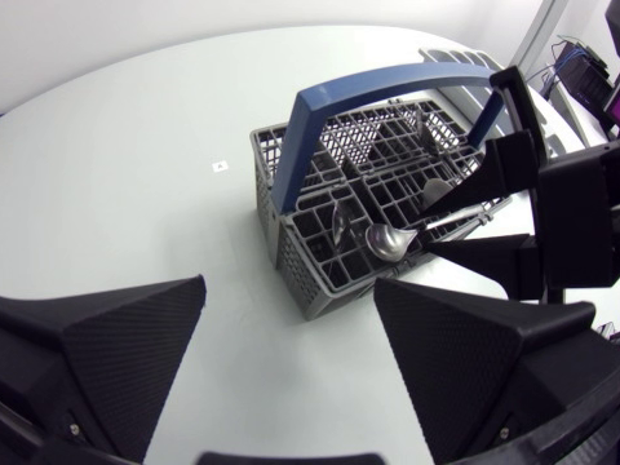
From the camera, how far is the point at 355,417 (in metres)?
0.246

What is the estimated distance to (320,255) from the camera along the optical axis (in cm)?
19.3

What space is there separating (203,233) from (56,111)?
1.388 ft

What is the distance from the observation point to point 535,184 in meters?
0.114

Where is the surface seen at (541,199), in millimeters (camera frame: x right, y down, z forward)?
(116, -13, 112)

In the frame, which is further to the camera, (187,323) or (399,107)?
(399,107)

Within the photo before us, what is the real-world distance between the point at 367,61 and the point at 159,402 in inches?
24.67

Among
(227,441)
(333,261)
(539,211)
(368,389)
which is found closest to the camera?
(539,211)

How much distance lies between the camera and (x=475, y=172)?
142 mm

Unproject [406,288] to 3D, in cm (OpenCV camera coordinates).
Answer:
(3.2, 1.9, 9.4)

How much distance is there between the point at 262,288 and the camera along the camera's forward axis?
11.52 inches

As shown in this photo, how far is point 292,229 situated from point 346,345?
15.3 centimetres

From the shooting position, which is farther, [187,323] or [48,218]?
[48,218]

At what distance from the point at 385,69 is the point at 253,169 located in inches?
9.74

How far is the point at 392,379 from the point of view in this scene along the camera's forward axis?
26.8 centimetres

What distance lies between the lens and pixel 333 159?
0.731 ft

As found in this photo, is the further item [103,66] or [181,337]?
[103,66]

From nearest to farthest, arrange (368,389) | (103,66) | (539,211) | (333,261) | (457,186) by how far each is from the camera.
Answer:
(539,211)
(457,186)
(333,261)
(368,389)
(103,66)

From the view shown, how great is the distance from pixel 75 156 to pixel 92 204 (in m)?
0.110

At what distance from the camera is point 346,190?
0.213 meters

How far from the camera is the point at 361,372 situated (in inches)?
10.54

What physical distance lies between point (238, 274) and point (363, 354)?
0.153 m

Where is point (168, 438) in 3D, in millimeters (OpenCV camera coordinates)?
(-130, 204, 207)
